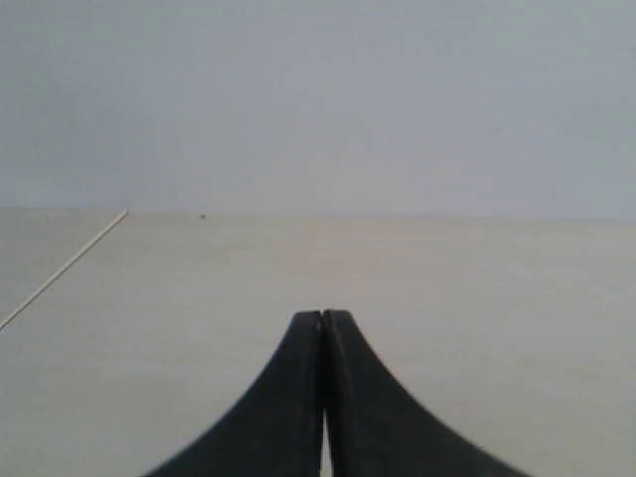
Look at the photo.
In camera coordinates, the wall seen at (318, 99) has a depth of 597 mm.
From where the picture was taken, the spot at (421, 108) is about 588 mm away.
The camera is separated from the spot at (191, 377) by 411 mm.
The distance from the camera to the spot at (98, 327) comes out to 476 mm.
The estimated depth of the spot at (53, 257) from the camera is 601 mm.
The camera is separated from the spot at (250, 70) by 588 mm.
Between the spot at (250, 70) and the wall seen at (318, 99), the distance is 88 mm.
